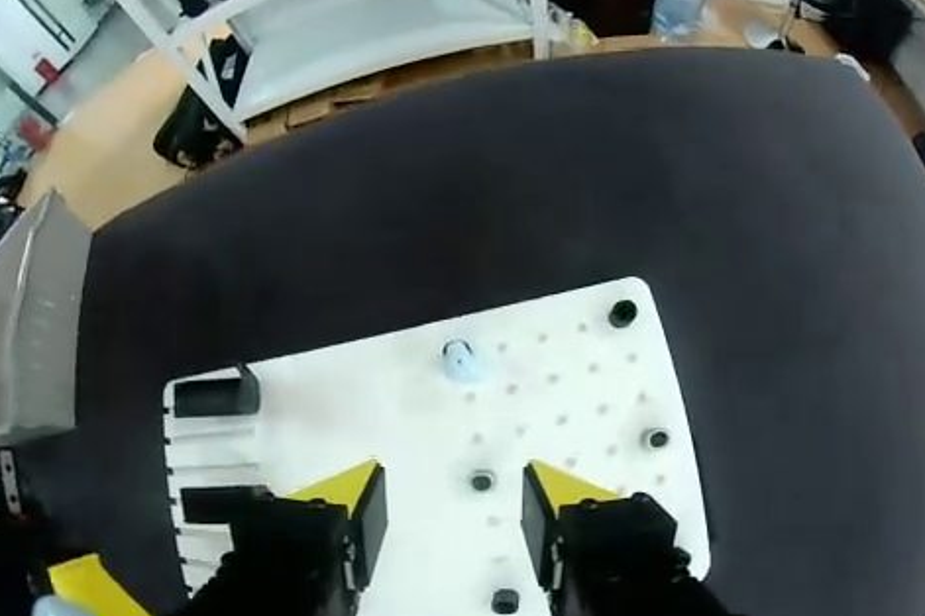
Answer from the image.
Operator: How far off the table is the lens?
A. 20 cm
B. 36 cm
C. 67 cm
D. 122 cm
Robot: A
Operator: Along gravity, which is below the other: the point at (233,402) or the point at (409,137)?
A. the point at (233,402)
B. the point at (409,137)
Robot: B
